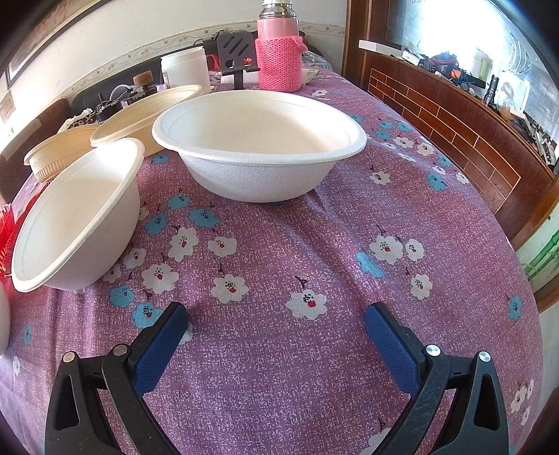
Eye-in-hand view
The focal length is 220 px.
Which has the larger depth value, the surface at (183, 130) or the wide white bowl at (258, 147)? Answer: wide white bowl at (258, 147)
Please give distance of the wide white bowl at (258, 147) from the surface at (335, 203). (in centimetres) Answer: 8.9
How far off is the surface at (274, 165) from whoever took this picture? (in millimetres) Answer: 92
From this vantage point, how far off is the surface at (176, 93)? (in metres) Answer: 0.213
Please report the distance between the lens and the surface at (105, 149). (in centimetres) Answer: 13.9
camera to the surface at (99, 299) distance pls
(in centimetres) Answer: 11.3
